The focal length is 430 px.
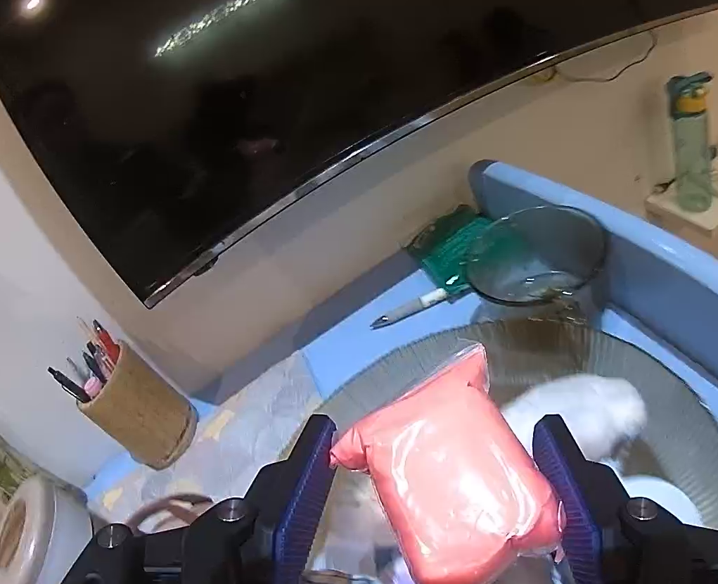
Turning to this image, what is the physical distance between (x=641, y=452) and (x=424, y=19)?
348mm

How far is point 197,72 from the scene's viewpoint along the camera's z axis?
0.28 meters

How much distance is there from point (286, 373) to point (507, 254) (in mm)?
247

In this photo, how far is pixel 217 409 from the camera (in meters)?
0.46

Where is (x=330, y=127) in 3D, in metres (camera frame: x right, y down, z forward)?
(-0.025, -0.129, 0.325)

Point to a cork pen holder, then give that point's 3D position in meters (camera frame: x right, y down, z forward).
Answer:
[142,413], at (-0.232, 0.122, 0.405)

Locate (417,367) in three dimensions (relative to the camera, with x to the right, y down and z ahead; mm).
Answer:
(38, 50, 283)

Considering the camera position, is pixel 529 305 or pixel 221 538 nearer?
pixel 221 538

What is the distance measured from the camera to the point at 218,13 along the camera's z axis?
260mm

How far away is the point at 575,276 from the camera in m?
0.31

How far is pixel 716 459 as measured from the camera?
0.456ft

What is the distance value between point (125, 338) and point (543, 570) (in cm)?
46.5

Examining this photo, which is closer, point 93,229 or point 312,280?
point 93,229

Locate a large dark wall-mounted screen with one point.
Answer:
[321, 47]

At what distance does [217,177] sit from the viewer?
31.6 cm

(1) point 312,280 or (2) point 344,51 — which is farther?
(1) point 312,280

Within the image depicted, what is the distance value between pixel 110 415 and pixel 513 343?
38.8cm

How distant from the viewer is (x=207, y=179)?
31.5cm

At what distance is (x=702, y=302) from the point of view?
20.8 cm
